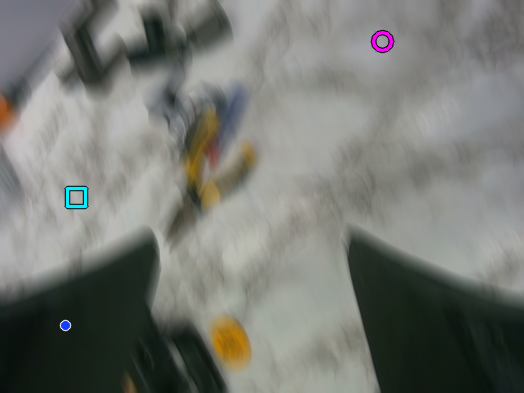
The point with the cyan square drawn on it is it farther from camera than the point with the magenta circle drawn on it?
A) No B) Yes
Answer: B
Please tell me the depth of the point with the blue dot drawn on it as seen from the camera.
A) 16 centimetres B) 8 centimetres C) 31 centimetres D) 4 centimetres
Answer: B
